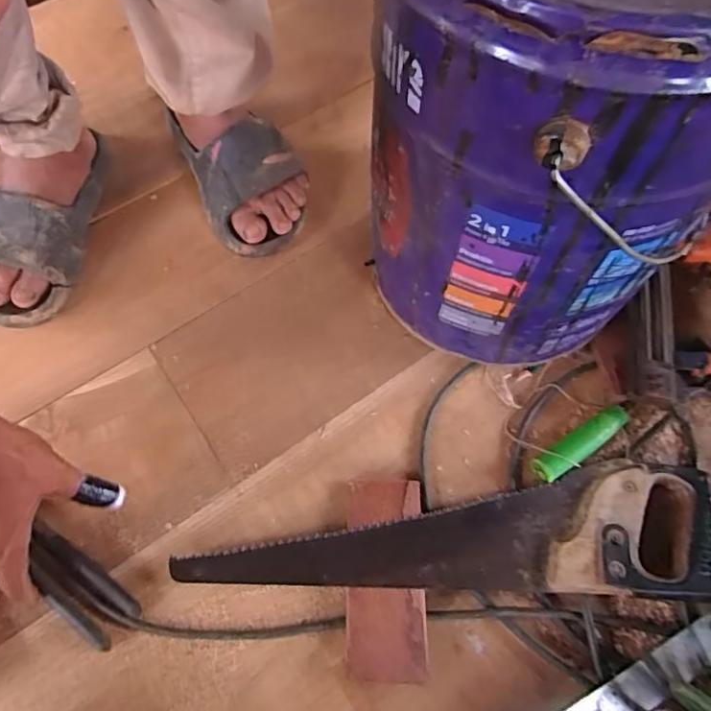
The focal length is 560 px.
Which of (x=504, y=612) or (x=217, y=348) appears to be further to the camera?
(x=217, y=348)

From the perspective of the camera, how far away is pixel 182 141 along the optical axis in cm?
63.0

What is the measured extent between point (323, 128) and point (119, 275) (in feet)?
1.03

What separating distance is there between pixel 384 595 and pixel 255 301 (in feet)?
1.03

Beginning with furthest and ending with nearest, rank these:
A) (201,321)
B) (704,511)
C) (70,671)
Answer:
(201,321) → (704,511) → (70,671)

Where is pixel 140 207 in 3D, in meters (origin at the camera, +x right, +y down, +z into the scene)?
(-0.255, -0.175, 0.636)

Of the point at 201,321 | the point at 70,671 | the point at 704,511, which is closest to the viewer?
the point at 70,671

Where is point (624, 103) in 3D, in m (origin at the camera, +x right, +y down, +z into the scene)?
(0.126, -0.119, 0.268)

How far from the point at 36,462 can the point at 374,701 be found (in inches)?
12.85

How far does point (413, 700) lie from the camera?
468mm

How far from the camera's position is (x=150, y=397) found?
0.55 meters

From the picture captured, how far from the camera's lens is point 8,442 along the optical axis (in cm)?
39.4

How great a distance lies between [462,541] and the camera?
0.50m

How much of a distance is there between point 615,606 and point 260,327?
411mm

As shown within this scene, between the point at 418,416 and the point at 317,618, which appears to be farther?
the point at 418,416

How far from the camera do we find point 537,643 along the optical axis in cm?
48.8

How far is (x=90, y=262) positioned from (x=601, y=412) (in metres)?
0.56

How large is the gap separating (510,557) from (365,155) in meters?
0.47

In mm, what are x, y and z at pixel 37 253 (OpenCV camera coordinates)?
(-322, -103, 540)

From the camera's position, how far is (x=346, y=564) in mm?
487

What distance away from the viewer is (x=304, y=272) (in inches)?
24.21

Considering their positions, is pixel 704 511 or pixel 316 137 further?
pixel 316 137

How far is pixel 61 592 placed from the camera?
0.46 metres
